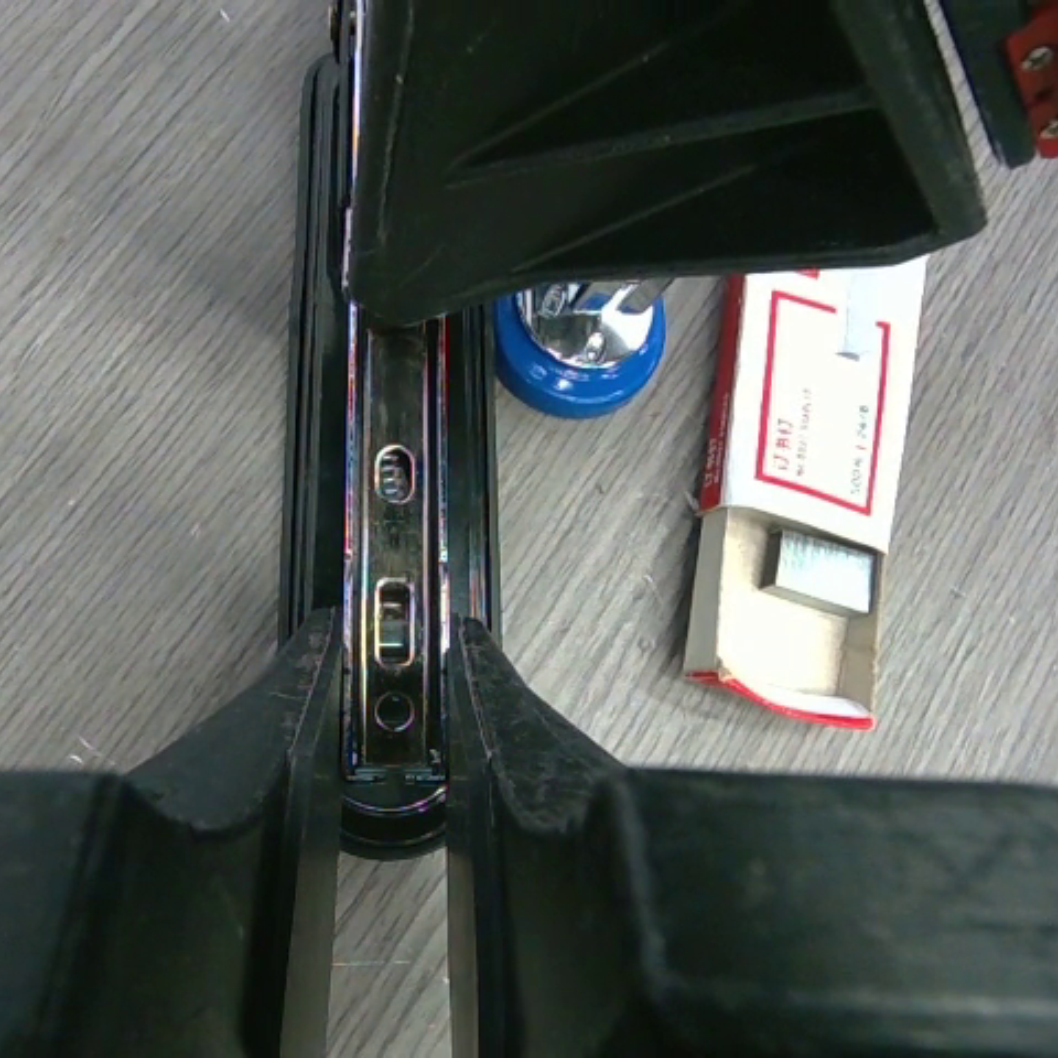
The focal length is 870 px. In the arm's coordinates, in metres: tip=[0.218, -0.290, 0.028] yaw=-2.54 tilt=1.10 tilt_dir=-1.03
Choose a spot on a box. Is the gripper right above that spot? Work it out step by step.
Box: at (810, 408)
Where the gripper would land: (379, 638)
Error right in the picture ≈ 0.084 m
Error up in the picture ≈ 0.046 m
Picture right, in the arm's axes = (cos(yaw), sin(yaw)) = (cos(-2.54), sin(-2.54)) = (-0.824, -0.566)
Picture up, in the arm's axes = (-sin(yaw), cos(yaw)) = (0.566, -0.824)
Move = error right × picture right + error up × picture up = 0.084 × (-0.824, -0.566) + 0.046 × (0.566, -0.824) = (-0.043, -0.085) m
New position = tip + move = (0.218, -0.290) + (-0.043, -0.085) = (0.175, -0.375) m
Length of the move = √((-0.043)² + (-0.085)²) = 0.095 m
Lined up (within 0.02 m)? 0.095 ≥ 0.02, so no
